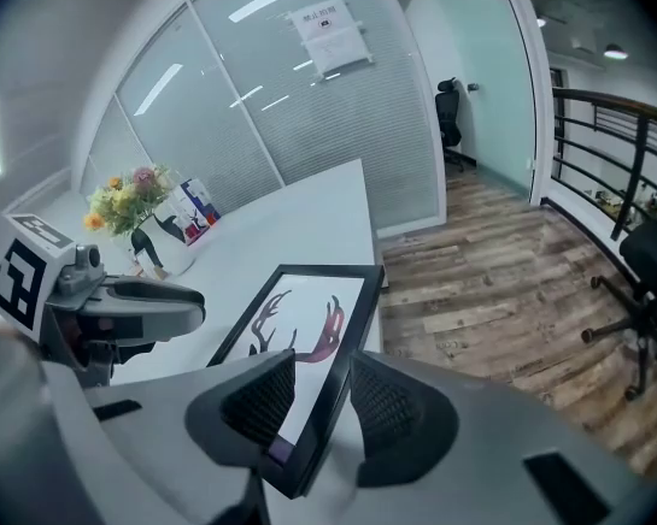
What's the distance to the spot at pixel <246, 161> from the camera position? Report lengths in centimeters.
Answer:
122.2cm, roughly.
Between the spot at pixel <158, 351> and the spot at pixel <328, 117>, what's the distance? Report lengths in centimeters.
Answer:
They're about 138.7cm apart.
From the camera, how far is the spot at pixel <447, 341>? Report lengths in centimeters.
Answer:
Roughly 75.5cm.
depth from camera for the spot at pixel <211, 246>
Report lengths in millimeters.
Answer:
Approximately 576mm.
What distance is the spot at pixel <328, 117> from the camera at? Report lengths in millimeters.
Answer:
Estimated at 1005mm.
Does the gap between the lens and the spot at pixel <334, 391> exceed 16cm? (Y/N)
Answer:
N.
